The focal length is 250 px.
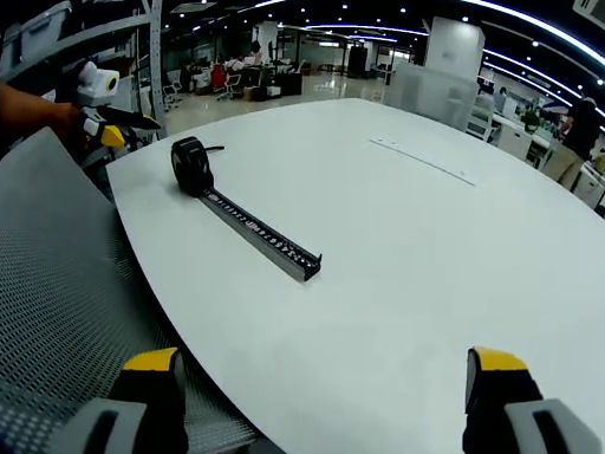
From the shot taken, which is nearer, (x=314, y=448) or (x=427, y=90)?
(x=314, y=448)

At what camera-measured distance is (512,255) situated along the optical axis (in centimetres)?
28.9

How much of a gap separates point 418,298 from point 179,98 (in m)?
6.135

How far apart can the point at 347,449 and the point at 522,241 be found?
0.435 meters

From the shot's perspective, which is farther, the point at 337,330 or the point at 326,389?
the point at 337,330

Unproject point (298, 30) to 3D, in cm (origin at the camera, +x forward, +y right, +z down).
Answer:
(496.2, -25.5, -505.6)

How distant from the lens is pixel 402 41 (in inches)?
195.01

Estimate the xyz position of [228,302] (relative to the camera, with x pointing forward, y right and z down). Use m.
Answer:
(0.231, -0.074, 0.073)

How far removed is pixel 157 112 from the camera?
0.938 metres

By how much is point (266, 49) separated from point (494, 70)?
5.876 m

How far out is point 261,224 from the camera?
0.306 m

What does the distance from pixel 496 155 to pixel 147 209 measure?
1076 mm

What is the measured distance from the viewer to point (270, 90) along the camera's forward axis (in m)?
4.204

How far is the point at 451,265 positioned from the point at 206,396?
1.015 ft

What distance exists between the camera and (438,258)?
0.286 m

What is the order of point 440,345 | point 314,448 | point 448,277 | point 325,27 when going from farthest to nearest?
point 325,27
point 448,277
point 440,345
point 314,448

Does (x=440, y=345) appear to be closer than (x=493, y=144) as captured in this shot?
Yes

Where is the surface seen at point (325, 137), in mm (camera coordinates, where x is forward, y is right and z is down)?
(606, 55, -227)

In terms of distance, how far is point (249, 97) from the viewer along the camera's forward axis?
13.690 ft

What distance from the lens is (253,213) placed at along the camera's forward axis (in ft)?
1.135

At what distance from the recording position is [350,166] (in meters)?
0.481

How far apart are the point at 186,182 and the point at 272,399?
0.333 metres

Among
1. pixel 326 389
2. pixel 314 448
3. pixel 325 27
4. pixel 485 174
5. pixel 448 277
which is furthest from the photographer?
pixel 325 27
